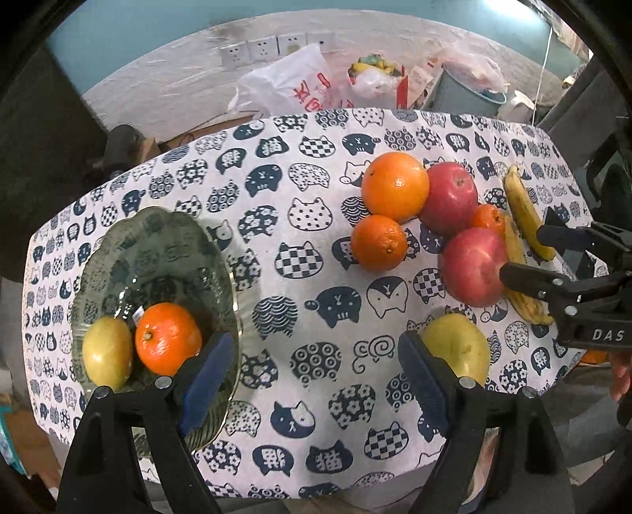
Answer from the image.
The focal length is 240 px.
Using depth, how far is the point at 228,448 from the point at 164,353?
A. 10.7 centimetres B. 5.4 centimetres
A. 10.7 centimetres
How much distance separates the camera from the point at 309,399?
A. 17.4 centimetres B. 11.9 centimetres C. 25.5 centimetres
A. 17.4 centimetres
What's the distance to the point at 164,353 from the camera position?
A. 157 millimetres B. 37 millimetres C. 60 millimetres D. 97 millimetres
A. 157 millimetres
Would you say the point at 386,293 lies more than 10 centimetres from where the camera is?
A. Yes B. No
A. Yes
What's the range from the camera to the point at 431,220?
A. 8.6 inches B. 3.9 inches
A. 8.6 inches
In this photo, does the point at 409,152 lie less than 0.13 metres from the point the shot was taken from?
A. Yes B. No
B. No
